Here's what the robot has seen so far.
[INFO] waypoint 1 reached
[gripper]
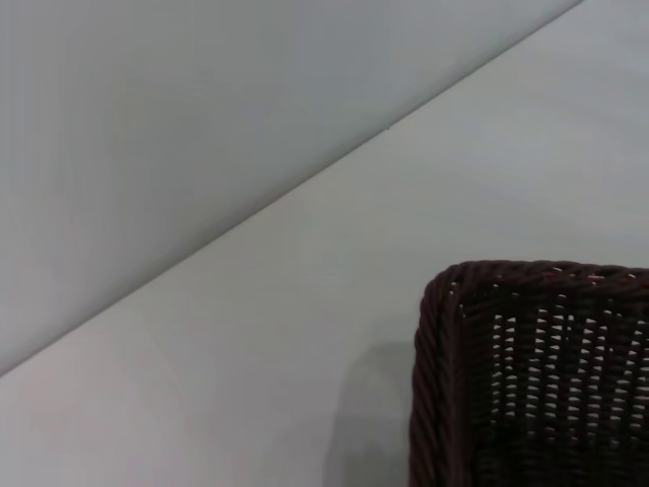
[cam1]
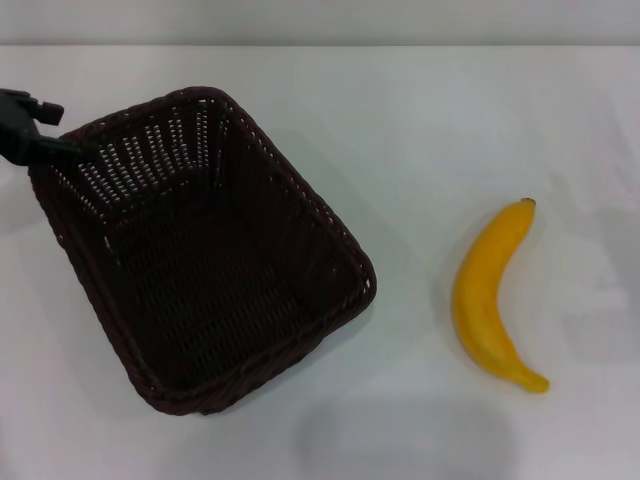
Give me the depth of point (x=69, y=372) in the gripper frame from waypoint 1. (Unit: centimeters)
40.9 cm
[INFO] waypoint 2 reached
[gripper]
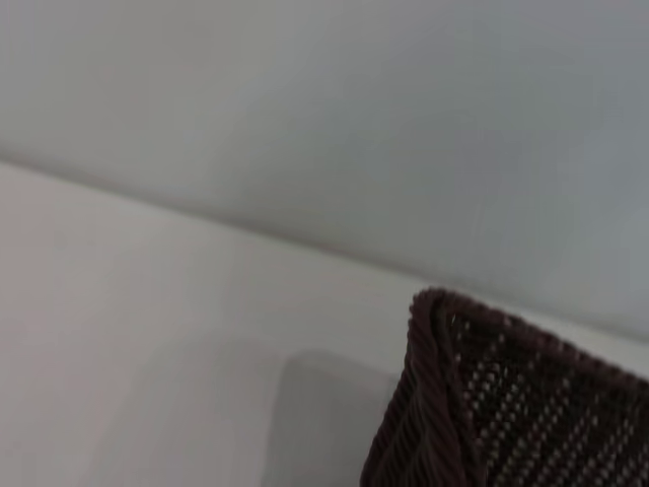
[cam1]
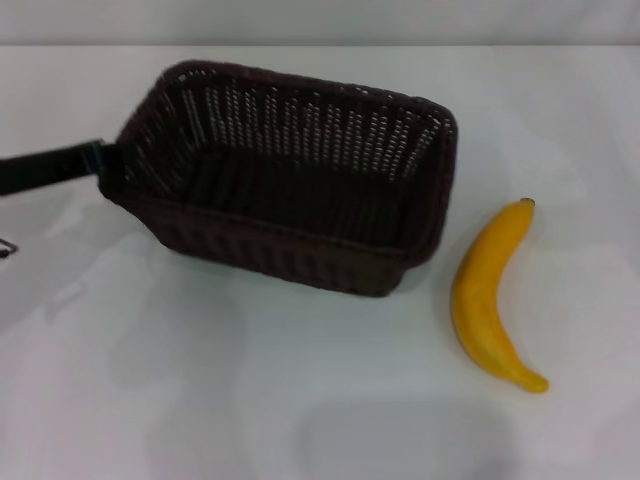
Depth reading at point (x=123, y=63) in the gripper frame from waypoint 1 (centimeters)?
36.2 cm
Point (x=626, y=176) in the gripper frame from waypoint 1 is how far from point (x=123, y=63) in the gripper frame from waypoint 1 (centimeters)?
40.0 cm
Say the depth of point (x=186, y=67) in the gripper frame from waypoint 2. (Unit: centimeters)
39.5 cm
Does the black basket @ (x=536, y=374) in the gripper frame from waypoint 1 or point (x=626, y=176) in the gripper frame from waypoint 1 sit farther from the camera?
Point (x=626, y=176) in the gripper frame from waypoint 1
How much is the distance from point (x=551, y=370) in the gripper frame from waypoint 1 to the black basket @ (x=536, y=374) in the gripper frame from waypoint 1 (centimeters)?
0.8 cm
